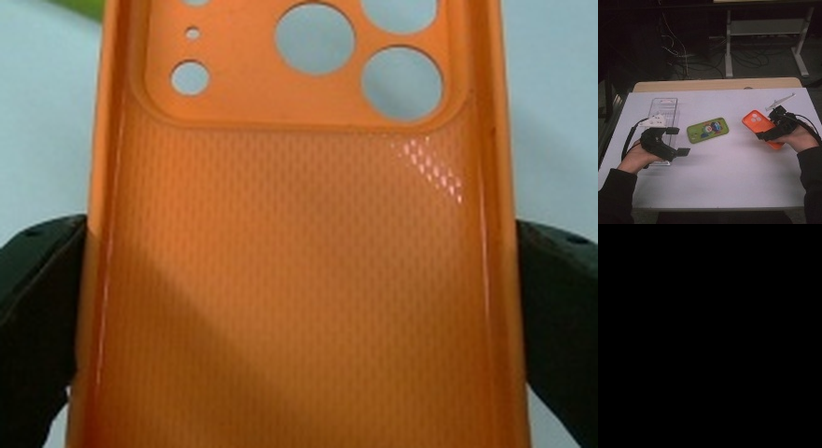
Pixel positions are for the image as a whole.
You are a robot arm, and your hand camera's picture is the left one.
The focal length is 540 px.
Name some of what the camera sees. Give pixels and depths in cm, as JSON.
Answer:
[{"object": "orange case", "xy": [300, 270], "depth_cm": 8.7}]

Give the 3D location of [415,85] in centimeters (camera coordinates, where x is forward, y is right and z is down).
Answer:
(19.8, 4.1, -5.0)

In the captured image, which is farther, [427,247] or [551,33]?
[551,33]

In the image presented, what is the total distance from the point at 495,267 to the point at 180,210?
51mm

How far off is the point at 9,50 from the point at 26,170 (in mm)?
52

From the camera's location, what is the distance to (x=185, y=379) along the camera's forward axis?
0.082 m

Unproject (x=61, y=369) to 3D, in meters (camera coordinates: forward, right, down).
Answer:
(0.072, -0.033, 0.020)

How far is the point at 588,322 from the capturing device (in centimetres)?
7.4

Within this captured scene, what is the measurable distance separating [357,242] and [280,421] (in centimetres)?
3.0

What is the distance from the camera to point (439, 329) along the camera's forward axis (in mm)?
87

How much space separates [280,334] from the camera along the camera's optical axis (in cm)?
8.5

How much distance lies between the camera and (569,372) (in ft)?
0.253

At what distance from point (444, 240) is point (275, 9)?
0.167 feet

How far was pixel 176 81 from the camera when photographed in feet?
0.312

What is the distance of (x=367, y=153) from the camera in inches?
3.67

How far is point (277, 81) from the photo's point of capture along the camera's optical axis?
9.5 centimetres

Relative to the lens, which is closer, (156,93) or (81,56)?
(156,93)

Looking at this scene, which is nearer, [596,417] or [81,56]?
[596,417]
